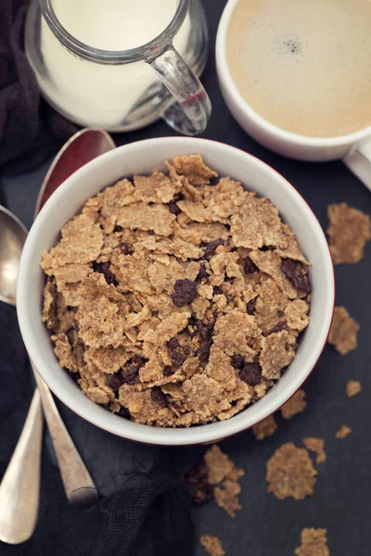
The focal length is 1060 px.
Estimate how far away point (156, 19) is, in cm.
49.3
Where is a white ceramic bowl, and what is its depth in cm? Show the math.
Position in the image: (145, 165)
Endpoints: (17, 293), (331, 265)
Size in the image = √((331 - 17)² + (293 - 265)²) = 315 px
Physical size ≈ 13.9 cm
Depth = focal length × physical size / size in the image = 1060 × 13.9 / 315 = 46.8 cm
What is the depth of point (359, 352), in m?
0.538
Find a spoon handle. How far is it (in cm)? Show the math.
Position in the image: (66, 452)
Endpoints: (31, 363), (86, 506)
Size in the image = √((86 - 31)² + (506 - 363)²) = 153 px
Physical size ≈ 7.5 cm
Depth = focal length × physical size / size in the image = 1060 × 7.5 / 153 = 52.0 cm
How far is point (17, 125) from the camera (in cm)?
53.0
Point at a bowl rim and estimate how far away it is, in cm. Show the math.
Position in the image: (142, 429)
Endpoints: (125, 145), (195, 443)
Size in the image = √((195 - 125)² + (443 - 145)²) = 306 px
Physical size ≈ 13.0 cm
Depth = focal length × physical size / size in the image = 1060 × 13.0 / 306 = 45.0 cm
